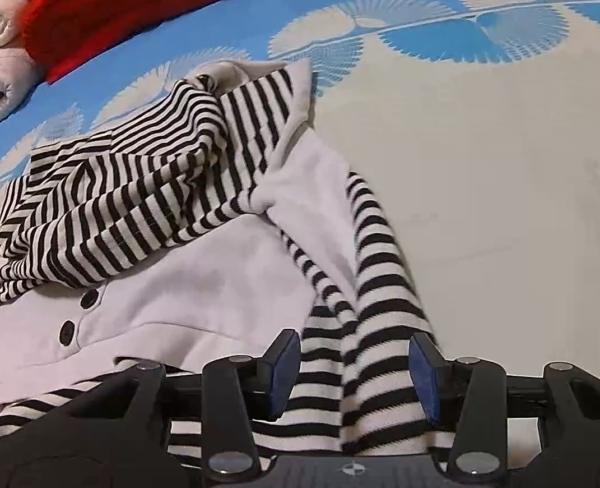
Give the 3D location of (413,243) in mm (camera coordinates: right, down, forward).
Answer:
(78, 0, 285)

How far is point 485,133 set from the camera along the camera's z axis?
0.34 m

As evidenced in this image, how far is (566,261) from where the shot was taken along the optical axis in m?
0.24

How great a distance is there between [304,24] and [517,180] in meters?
0.47

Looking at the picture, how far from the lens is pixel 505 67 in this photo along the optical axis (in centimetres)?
39.8

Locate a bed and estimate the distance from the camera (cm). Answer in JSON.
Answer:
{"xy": [554, 179], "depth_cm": 28.3}

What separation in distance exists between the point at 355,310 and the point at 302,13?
1.972 feet

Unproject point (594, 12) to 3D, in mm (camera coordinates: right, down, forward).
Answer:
(432, -358, 447)

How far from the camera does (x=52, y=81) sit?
89.7 centimetres

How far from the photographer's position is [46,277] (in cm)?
32.9

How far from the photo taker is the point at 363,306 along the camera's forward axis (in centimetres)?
23.1

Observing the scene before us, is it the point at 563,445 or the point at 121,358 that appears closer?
the point at 563,445

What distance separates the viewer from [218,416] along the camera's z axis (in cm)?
7.3

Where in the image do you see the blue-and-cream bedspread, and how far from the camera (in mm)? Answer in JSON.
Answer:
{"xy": [583, 202], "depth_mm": 262}

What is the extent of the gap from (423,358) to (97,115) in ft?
2.24

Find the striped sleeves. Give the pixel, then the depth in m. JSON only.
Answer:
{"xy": [359, 314], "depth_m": 0.234}

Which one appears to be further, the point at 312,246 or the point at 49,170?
the point at 49,170

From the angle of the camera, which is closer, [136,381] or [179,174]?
[136,381]

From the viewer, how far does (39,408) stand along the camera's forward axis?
9.78 inches

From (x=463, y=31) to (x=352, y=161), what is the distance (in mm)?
293
